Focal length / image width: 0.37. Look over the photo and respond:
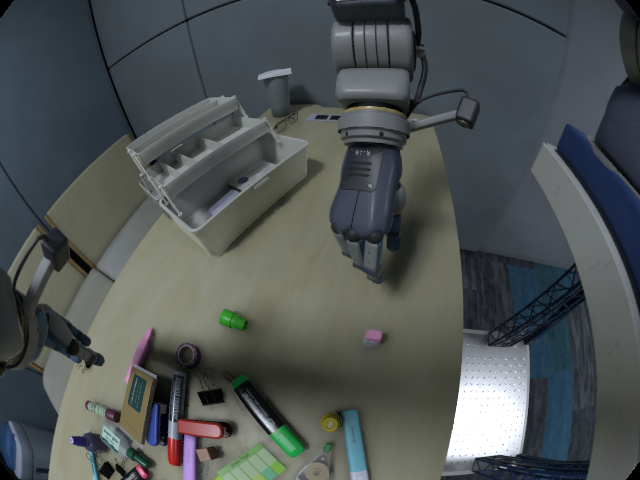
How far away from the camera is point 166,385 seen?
0.779ft

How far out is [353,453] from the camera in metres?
0.178

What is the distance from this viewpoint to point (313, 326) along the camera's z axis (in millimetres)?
294

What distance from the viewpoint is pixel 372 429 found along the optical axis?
20.3 centimetres

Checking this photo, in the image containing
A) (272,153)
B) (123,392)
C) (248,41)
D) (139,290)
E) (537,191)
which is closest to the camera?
(123,392)

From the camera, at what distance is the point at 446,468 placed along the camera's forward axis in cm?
44.2

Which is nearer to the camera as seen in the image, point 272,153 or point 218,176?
point 218,176

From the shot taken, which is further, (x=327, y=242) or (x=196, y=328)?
(x=327, y=242)

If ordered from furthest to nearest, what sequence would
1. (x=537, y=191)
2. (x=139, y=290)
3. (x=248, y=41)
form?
1. (x=537, y=191)
2. (x=248, y=41)
3. (x=139, y=290)

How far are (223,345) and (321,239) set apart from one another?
224mm

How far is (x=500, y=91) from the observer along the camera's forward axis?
1.775ft

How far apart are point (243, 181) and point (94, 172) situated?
1147 mm

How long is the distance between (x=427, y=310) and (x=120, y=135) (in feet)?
6.105

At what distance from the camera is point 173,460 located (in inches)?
6.11

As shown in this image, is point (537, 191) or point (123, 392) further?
point (537, 191)

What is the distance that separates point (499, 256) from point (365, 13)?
1.530 meters

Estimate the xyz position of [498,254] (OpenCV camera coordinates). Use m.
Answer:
(1.119, 0.091, 1.172)

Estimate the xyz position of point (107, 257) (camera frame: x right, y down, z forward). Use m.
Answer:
(-1.120, 0.092, 0.875)

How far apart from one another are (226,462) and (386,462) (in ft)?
0.623

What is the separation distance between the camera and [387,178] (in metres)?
0.175

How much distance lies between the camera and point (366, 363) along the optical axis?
25.7 centimetres

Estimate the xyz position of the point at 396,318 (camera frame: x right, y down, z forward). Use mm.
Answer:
(102, 105, 290)

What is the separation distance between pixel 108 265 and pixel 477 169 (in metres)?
1.803
